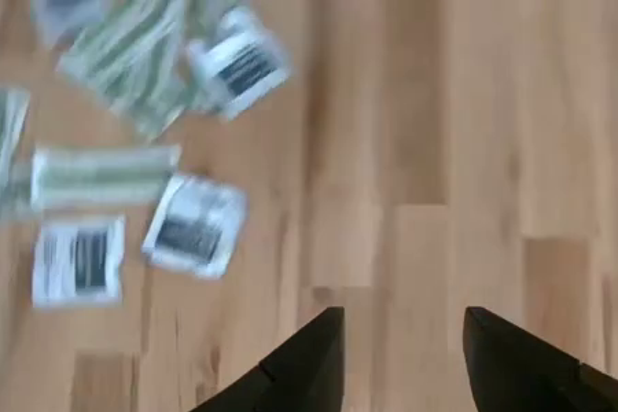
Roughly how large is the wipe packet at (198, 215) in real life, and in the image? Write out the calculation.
Actual size ≈ 5.6 cm
Opposite edges: (181, 270), (209, 182)
Apparent size = √((209 − 181)² + (270 − 182)²) = 92 px
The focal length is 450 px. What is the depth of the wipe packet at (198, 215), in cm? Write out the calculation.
Distance from the camera = focal length × actual size ÷ apparent size = 450 × 5.6 ÷ 92 = 27.4 cm
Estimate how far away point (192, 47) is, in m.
0.286
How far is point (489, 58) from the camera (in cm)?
27.8
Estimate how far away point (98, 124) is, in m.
0.283
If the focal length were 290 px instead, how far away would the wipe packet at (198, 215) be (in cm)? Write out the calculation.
Distance from the camera = focal length × actual size ÷ apparent size = 290 × 5.6 ÷ 92 = 17.7 cm
